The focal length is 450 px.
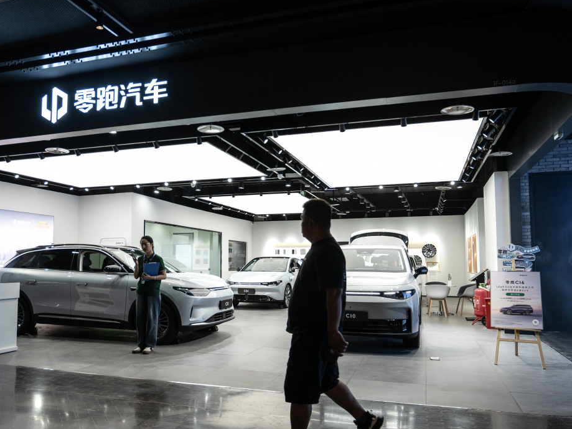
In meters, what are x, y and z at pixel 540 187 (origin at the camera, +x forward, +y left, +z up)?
(9.03, -4.95, 0.53)

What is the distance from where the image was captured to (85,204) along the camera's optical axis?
41.3 feet

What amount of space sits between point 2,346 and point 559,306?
9555mm

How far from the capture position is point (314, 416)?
3.60 metres

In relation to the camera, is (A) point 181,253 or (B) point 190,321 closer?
(B) point 190,321

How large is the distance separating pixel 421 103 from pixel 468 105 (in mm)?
626

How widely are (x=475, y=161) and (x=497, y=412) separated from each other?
6509mm

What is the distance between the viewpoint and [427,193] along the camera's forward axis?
15.2m

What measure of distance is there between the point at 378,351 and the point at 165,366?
118 inches

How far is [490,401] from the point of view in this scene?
13.5 ft

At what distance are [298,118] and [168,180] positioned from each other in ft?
16.3

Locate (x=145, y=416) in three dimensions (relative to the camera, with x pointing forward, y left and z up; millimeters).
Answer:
(3588, 1156, -1662)

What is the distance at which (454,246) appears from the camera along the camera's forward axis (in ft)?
59.8

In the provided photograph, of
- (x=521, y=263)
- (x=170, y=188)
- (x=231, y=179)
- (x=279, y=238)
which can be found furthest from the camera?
(x=279, y=238)

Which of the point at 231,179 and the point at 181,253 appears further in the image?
the point at 181,253

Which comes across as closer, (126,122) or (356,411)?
(356,411)

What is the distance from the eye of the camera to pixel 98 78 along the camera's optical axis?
5.63m

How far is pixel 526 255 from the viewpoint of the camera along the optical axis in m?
6.70

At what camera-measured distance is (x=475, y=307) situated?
9773mm

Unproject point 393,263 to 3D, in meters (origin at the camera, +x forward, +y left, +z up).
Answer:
(7.31, -1.73, -0.80)

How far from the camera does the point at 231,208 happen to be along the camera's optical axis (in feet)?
56.6

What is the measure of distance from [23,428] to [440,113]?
5.38m

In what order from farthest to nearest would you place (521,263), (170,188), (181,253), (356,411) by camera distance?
(181,253) > (170,188) > (521,263) > (356,411)
